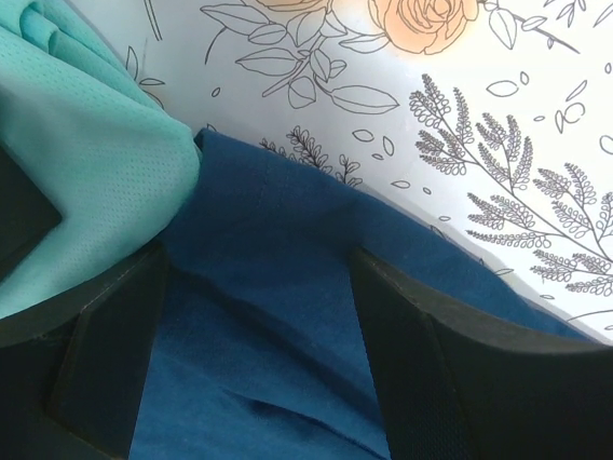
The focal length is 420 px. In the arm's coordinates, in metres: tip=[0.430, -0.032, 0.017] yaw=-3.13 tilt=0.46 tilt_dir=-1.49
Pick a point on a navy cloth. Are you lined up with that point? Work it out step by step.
Navy cloth: pixel (259, 376)
Where the gripper would land: (255, 255)
Offset right in the picture ≈ 0.002 m
Offset up in the picture ≈ -0.051 m
Picture right, in the arm's axes = (cos(yaw), sin(yaw)) = (cos(-3.13), sin(-3.13)) = (-1.000, -0.012)
Picture up, in the arm's axes = (-sin(yaw), cos(yaw)) = (0.012, -1.000)
Move = offset right * picture right + offset up * picture up = 0.002 * (-1.000, -0.012) + (-0.051) * (0.012, -1.000) = (-0.003, 0.051) m
Target = tip + move = (0.430, -0.032) + (-0.003, 0.051) = (0.427, 0.019) m
Distance to move = sqrt((-0.003)^2 + 0.051^2) = 0.051 m
Lined up (within 0.02 m)? 0.051 >= 0.02, so no
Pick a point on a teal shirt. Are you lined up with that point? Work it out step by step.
Teal shirt: pixel (114, 163)
Where the gripper would land: (255, 255)
Offset right in the picture ≈ -0.038 m
Offset up in the picture ≈ 0.040 m
Picture right, in the arm's axes = (cos(yaw), sin(yaw)) = (cos(-3.13), sin(-3.13)) = (-1.000, -0.012)
Picture up, in the arm's axes = (-sin(yaw), cos(yaw)) = (0.012, -1.000)
Move = offset right * picture right + offset up * picture up = -0.038 * (-1.000, -0.012) + 0.040 * (0.012, -1.000) = (0.038, -0.040) m
Target = tip + move = (0.430, -0.032) + (0.038, -0.040) = (0.468, -0.072) m
Distance to move = sqrt(0.038^2 + (-0.040)^2) = 0.055 m
Lined up (within 0.02 m)? 0.055 >= 0.02, so no
